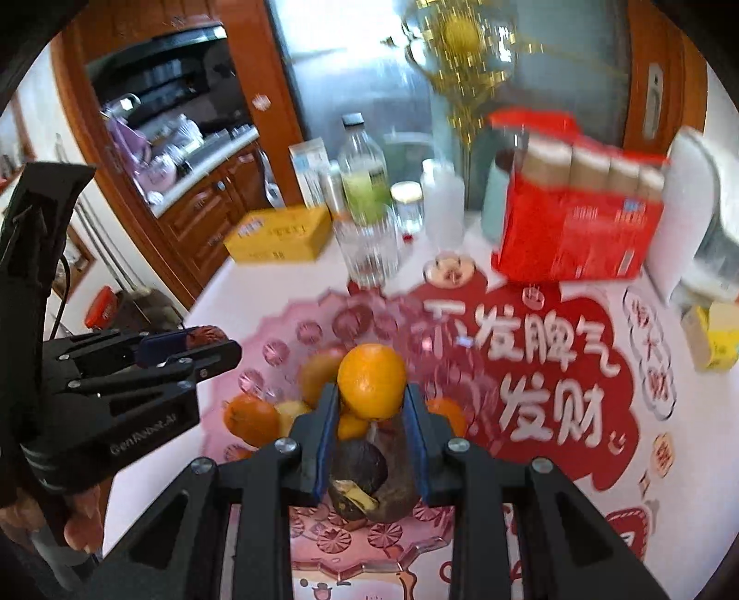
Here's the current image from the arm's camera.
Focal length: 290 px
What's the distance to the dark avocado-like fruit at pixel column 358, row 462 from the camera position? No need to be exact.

about 205 mm

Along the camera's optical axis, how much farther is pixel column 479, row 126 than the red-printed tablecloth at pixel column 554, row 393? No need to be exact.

about 105 mm

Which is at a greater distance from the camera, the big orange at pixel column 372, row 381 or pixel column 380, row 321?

pixel column 380, row 321

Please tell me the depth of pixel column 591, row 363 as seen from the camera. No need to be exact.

about 266 mm

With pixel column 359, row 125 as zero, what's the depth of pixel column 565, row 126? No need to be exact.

about -125 mm

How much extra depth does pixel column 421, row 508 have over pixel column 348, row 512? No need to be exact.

about 45 mm

